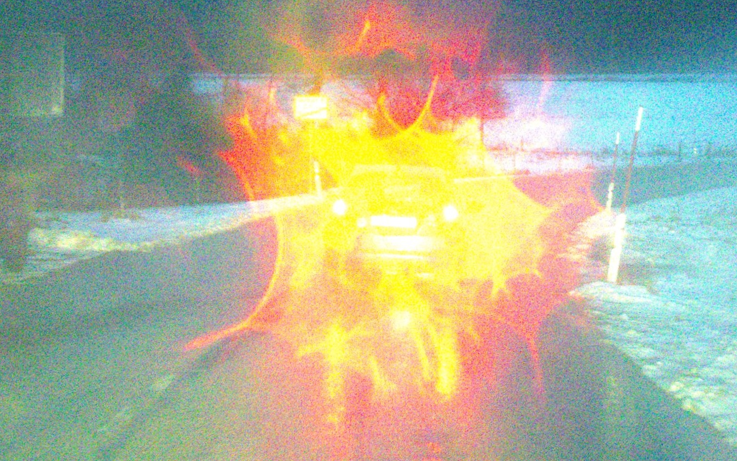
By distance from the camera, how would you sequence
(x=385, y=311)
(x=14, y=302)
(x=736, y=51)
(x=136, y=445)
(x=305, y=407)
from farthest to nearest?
1. (x=736, y=51)
2. (x=385, y=311)
3. (x=14, y=302)
4. (x=305, y=407)
5. (x=136, y=445)

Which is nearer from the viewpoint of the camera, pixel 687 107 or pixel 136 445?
pixel 136 445

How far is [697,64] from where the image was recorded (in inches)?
938

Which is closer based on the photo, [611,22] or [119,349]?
[119,349]

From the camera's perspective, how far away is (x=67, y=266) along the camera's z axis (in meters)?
23.0

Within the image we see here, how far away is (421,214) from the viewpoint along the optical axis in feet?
67.5

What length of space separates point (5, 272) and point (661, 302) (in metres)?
8.45

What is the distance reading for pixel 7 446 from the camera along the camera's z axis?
9.48m

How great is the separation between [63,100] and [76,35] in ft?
3.31

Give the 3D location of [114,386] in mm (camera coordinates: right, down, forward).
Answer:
(-1689, 1034, 12204)

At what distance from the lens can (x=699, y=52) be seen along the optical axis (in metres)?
23.7

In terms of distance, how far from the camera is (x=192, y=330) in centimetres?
1594

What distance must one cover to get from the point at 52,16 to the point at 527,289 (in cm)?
858

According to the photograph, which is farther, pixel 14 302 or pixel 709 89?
pixel 709 89

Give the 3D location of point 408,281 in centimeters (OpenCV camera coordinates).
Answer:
(45, 58, 2066)

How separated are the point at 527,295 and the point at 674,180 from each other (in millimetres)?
2428

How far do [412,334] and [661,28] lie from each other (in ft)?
19.7

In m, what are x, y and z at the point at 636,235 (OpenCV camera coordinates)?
(3.48, 0.06, 23.95)

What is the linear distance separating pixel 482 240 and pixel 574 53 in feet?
14.9

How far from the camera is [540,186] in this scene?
79.2ft

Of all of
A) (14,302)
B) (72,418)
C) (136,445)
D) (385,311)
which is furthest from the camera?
(385,311)

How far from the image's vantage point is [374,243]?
20659 mm

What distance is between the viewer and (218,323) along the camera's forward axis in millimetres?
16842
